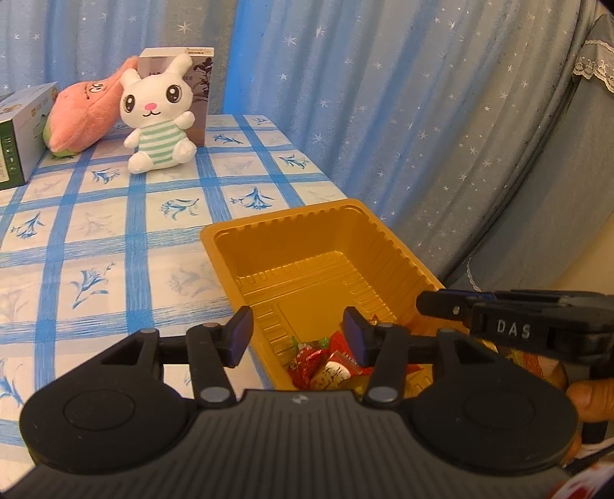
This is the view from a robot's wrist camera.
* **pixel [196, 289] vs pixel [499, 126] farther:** Pixel [499, 126]
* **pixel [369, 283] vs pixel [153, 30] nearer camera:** Pixel [369, 283]
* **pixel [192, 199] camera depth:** 38.9cm
